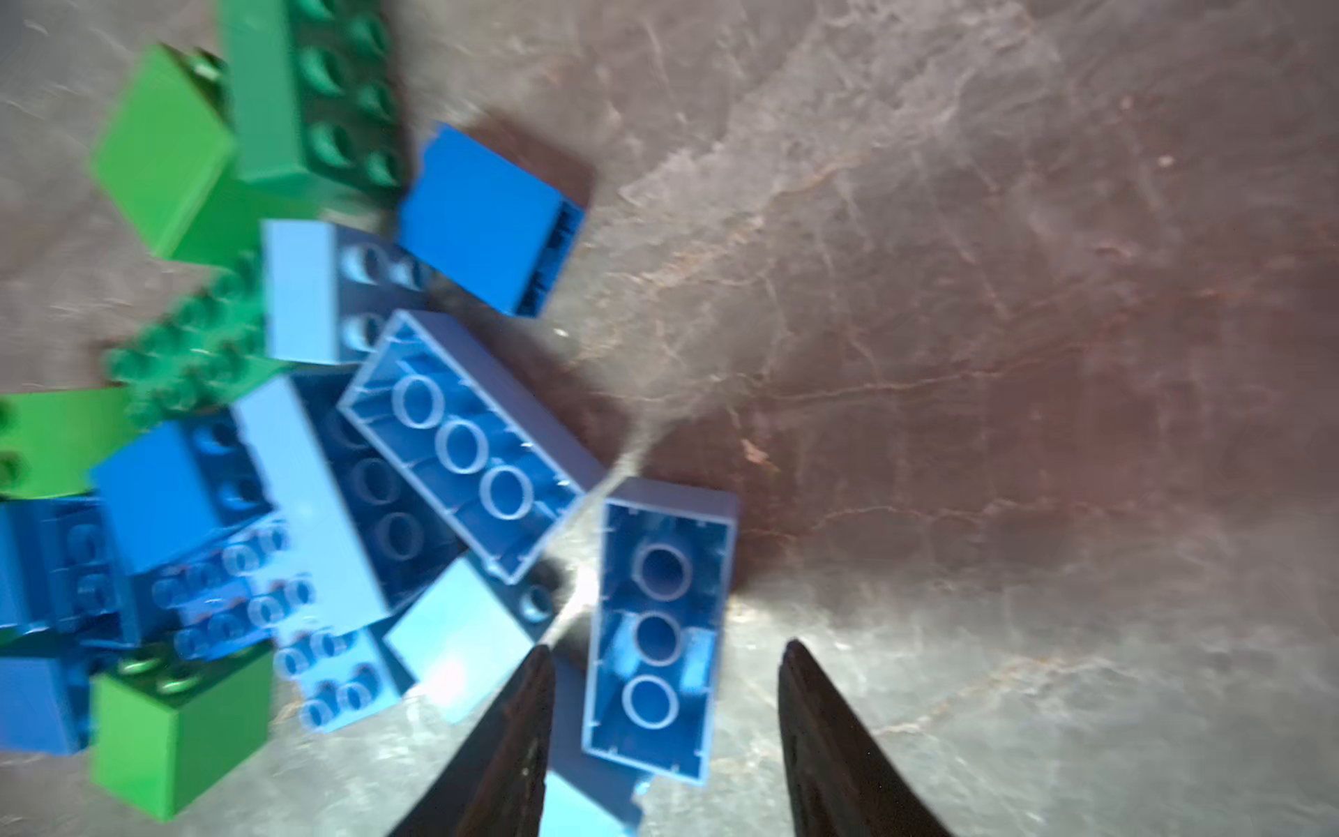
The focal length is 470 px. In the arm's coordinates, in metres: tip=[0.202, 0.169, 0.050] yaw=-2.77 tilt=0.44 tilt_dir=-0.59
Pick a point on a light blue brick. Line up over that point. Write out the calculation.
Light blue brick: at (660, 630)
Where the gripper would land: (676, 624)
Gap right in the picture ≈ -0.004 m
Gap up in the picture ≈ -0.003 m
Picture right, in the arm's axes = (cos(yaw), sin(yaw)) = (cos(-2.77), sin(-2.77)) = (-0.932, -0.363)
Picture up, in the arm's axes = (-sin(yaw), cos(yaw)) = (0.363, -0.932)
Move = gap right * picture right + gap up * picture up = -0.004 * (-0.932, -0.363) + (-0.003) * (0.363, -0.932) = (0.003, 0.004) m
Goal = tip + move = (0.202, 0.169) + (0.003, 0.004) = (0.205, 0.173) m
Length of the move = sqrt(0.003^2 + 0.004^2) = 0.005 m
Already lined up (within 0.02 m)? 0.005 < 0.02, so yes
